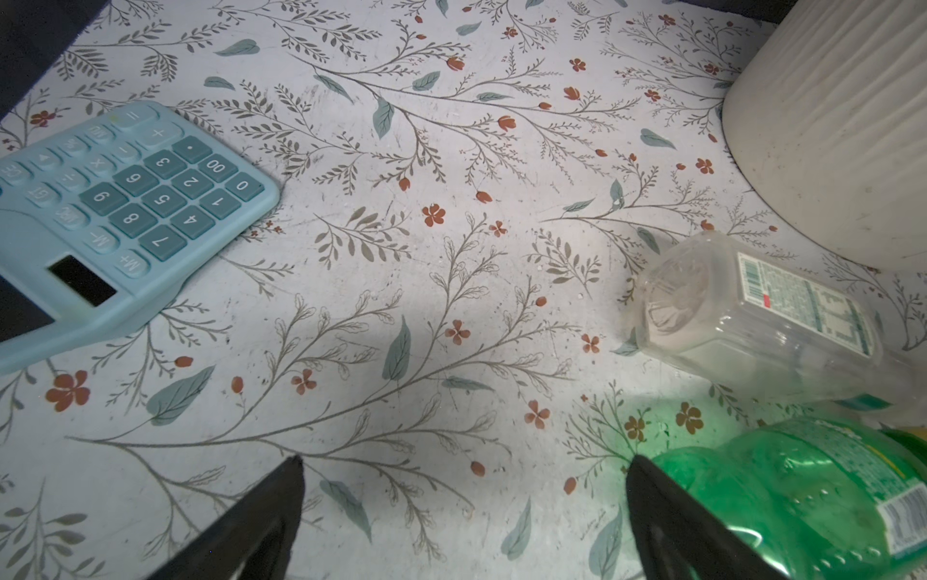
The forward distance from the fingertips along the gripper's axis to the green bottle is 1.9 cm.
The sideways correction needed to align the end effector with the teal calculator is 18.3 cm left.
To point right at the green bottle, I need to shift 14.0 cm right and 3.5 cm down.
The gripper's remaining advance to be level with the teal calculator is 12.2 cm.
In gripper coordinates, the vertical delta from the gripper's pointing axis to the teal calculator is 5.1 cm up.
